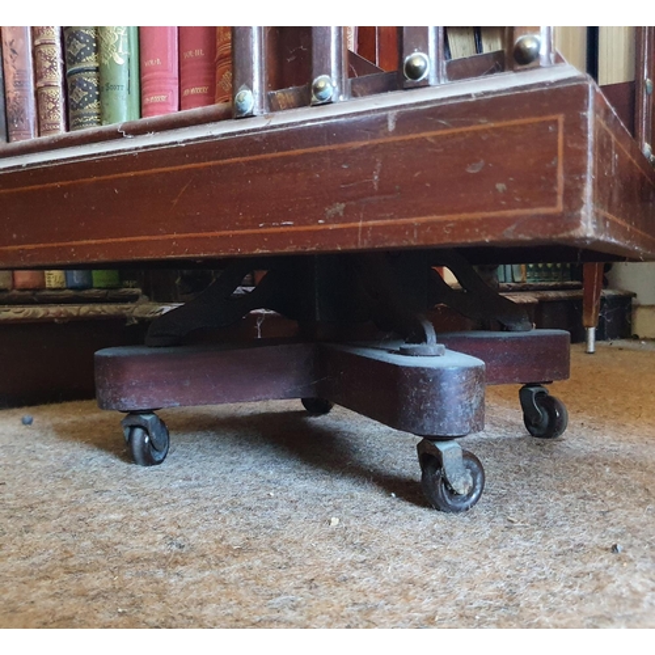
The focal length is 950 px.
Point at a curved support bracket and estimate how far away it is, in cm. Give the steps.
Pixel: (474, 295)
Edges: (435, 265), (531, 329)
Span in pixels = √((531 - 435)² + (329 - 265)²) = 115 px
Physical span ≈ 12.4 cm
Distance from the camera = focal length · physical span / span in pixels = 950 · 12.4 / 115 = 102.4 cm
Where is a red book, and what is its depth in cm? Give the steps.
Pixel: (159, 71)
Edges: (159, 28), (160, 114)
Span in pixels = √((160 - 159)² + (114 - 28)²) = 86 px
Physical span ≈ 8.2 cm
Distance from the camera = focal length · physical span / span in pixels = 950 · 8.2 / 86 = 90.6 cm
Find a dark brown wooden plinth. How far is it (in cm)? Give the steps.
Pixel: (336, 377)
Edges: (96, 377), (567, 374)
Span in pixels = √((567 - 96)² + (377 - 374)²) = 471 px
Physical span ≈ 45.8 cm
Distance from the camera = focal length · physical span / span in pixels = 950 · 45.8 / 471 = 92.4 cm
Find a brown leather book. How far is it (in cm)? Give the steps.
Pixel: (50, 80)
Edges: (46, 28), (53, 132)
Span in pixels = √((53 - 46)² + (132 - 28)²) = 104 px
Physical span ≈ 10.4 cm
Distance from the camera = focal length · physical span / span in pixels = 950 · 10.4 / 104 = 95.0 cm
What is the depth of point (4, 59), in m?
0.94
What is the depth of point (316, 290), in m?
1.02
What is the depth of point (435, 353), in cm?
83.8
